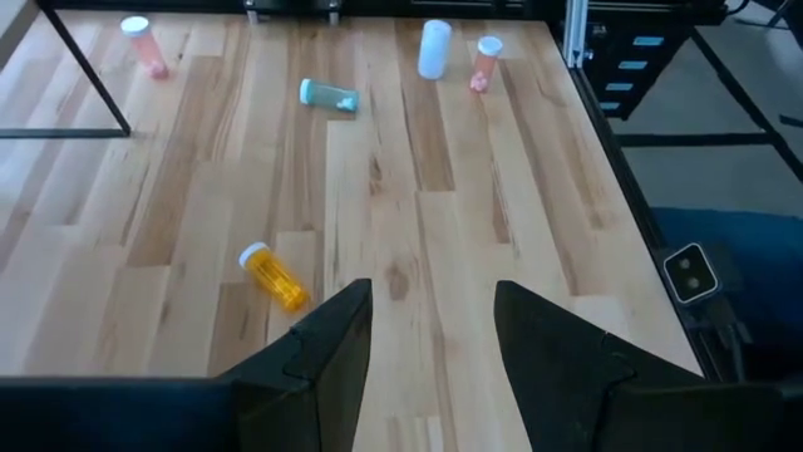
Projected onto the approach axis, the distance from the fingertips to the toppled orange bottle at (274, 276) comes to 205 mm.
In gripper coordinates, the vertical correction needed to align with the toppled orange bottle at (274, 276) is 96 mm down.
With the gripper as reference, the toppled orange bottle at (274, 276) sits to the left.
